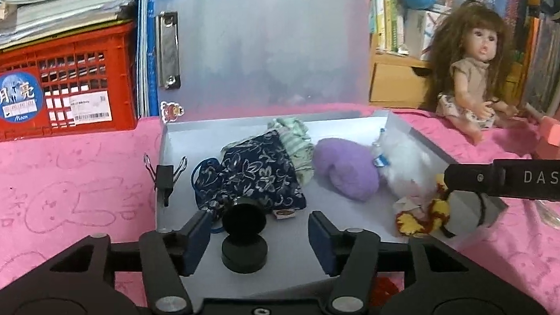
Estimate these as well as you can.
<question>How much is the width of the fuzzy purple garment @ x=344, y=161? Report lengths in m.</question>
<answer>0.070</answer>
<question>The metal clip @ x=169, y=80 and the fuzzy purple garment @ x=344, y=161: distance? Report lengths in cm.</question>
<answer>23.4</answer>
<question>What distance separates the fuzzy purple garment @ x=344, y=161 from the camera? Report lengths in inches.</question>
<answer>10.7</answer>
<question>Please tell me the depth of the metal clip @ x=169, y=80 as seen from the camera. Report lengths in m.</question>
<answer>0.362</answer>
